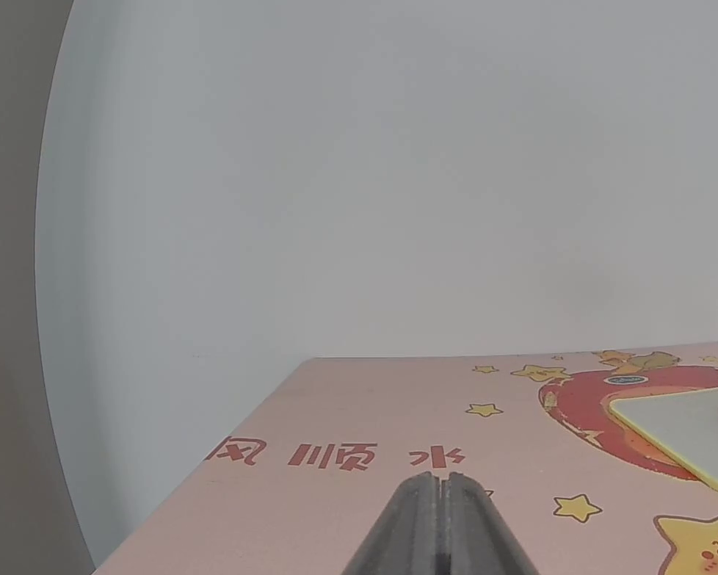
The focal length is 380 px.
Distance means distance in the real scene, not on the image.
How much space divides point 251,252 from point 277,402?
30.1 cm

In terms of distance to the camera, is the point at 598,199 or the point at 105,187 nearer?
the point at 598,199

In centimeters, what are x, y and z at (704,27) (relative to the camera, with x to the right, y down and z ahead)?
(71.4, -58.0, 51.7)

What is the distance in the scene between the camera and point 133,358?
2.280 ft

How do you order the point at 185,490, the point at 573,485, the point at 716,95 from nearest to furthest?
the point at 573,485 < the point at 185,490 < the point at 716,95

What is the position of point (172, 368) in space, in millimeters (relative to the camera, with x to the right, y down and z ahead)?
(-345, 145, 683)

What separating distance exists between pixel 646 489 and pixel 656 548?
0.209 ft

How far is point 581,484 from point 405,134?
0.56 m

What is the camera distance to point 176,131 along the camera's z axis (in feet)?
2.17

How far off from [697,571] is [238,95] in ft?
2.67

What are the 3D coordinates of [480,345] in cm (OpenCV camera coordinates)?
(20.2, 9.8, 61.9)

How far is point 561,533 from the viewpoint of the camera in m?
0.18

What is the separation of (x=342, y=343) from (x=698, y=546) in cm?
55.5

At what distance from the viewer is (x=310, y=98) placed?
2.069 ft

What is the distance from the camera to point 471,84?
598 mm

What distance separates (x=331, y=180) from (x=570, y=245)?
1.384 feet

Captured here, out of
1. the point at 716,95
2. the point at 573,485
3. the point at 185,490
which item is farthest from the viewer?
the point at 716,95

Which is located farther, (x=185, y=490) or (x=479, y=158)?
(x=479, y=158)

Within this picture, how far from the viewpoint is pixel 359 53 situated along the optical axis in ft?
2.02

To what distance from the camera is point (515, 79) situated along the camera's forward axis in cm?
58.8

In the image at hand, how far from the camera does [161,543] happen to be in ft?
0.63

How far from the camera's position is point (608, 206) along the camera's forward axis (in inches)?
22.89

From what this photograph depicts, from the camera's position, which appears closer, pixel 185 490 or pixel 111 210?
pixel 185 490
